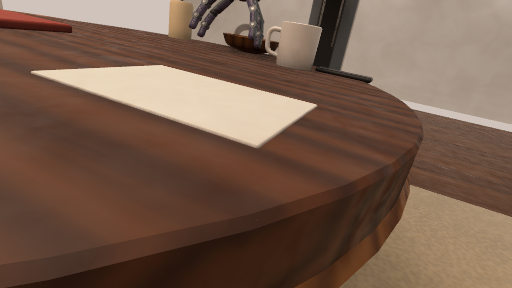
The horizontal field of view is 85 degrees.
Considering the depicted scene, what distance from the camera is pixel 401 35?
359.3 centimetres

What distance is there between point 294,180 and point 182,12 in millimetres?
913

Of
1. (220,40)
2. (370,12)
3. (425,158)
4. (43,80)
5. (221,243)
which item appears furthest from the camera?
(220,40)

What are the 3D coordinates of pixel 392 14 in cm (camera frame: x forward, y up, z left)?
(357.1, 165.3, -174.2)

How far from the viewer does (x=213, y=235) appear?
0.321 ft

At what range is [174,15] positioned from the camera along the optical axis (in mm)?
900

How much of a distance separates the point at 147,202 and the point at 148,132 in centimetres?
7.1

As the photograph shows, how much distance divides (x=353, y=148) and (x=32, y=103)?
0.21 m

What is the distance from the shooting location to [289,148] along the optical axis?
0.18 meters

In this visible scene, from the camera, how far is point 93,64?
0.32 metres

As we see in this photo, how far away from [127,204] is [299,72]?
53.1cm

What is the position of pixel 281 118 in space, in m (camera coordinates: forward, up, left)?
(0.231, 0.021, -0.021)

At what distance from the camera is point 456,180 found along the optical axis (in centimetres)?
143.6

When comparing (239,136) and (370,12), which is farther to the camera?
(370,12)

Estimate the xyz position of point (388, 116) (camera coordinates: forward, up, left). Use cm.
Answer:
(31.8, 3.1, -15.1)

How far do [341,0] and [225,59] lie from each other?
45.04 inches

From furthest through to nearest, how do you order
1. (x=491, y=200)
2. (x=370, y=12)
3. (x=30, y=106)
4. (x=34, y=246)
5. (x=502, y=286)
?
(x=370, y=12) → (x=491, y=200) → (x=502, y=286) → (x=30, y=106) → (x=34, y=246)

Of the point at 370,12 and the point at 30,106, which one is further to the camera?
the point at 370,12

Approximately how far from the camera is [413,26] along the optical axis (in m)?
3.52

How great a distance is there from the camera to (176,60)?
0.46 metres

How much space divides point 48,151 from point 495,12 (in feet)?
14.40

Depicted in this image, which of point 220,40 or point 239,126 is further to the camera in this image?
point 220,40

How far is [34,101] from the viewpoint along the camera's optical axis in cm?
18.1
